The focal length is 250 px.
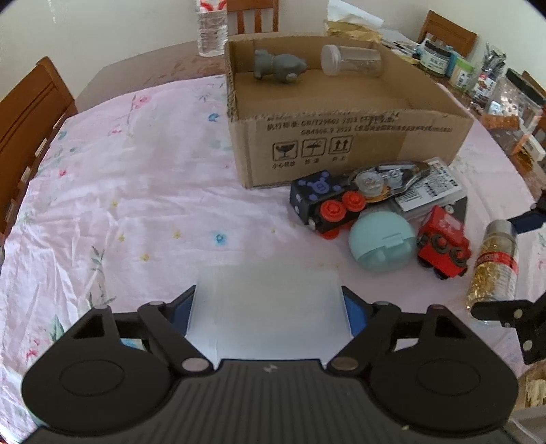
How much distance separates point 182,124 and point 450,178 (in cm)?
31.2

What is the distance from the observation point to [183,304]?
4.55 inches

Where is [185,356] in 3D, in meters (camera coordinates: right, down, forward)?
(-0.024, 0.036, 0.063)

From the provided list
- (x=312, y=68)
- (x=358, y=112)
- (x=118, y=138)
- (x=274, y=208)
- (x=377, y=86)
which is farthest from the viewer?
(x=312, y=68)

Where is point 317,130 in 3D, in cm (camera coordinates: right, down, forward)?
(3.6, -7.6, 18.3)

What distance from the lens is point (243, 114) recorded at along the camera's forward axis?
0.886ft

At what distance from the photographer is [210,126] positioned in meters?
0.283

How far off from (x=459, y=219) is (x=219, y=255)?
232mm

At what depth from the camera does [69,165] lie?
10.15 inches

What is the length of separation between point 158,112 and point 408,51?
2.074ft

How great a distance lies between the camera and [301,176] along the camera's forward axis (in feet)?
0.739

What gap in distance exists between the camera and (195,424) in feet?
0.128

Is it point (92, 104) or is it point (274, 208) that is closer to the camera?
point (274, 208)

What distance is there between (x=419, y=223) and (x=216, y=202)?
0.191 m

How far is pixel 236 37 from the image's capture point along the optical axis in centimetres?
50.3

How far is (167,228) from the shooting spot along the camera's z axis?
0.682ft

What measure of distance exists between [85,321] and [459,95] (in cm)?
67.2

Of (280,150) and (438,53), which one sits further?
(438,53)

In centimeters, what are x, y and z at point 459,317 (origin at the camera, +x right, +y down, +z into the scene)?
(16.3, 7.5, 16.4)

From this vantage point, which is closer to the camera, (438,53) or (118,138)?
(118,138)

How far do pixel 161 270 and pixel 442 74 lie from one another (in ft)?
2.275

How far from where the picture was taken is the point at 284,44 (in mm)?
314

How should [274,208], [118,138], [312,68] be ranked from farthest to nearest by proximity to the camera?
[312,68], [118,138], [274,208]
